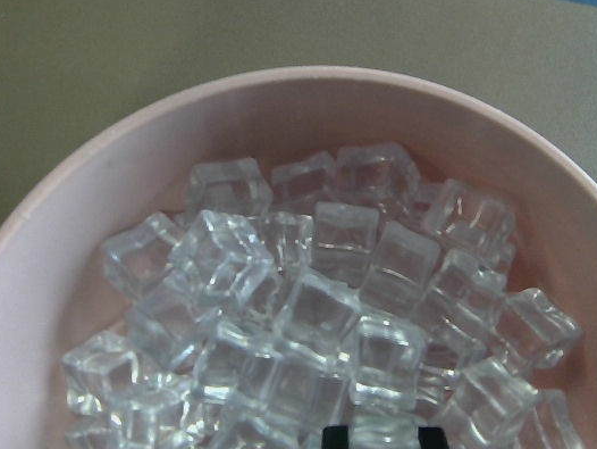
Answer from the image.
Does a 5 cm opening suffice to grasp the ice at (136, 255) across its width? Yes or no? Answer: yes
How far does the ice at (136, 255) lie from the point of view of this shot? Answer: It's about 178 mm away.
